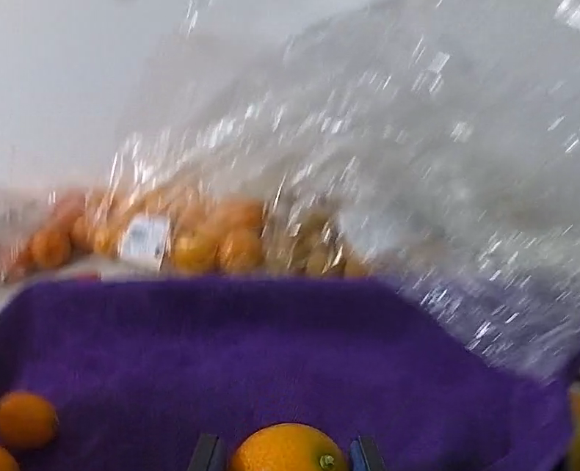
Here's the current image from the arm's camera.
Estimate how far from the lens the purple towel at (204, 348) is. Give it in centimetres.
25.2 centimetres.
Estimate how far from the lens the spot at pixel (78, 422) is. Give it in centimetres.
21.0 centimetres.
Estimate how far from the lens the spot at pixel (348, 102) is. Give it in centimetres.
29.7 centimetres.
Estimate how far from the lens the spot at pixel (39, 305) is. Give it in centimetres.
28.2 centimetres.
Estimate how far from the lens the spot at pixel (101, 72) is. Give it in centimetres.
39.9 centimetres.
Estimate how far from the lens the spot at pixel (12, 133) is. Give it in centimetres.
45.7 centimetres.
